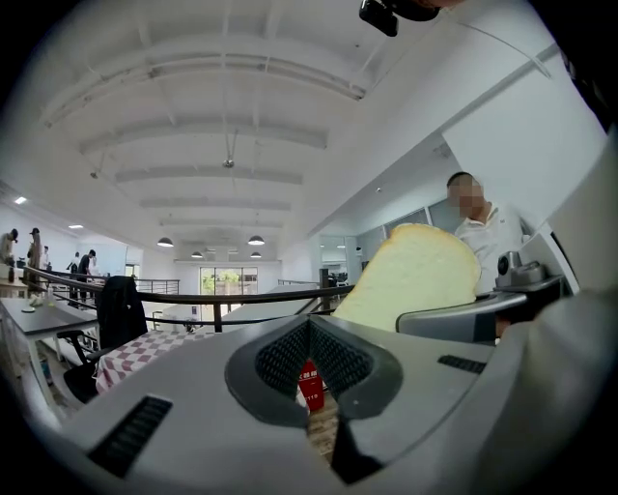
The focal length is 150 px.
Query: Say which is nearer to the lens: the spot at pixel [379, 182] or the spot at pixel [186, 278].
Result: spot at pixel [379, 182]
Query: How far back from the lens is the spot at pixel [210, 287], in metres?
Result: 5.56
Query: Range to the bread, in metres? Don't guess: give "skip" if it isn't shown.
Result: 0.12
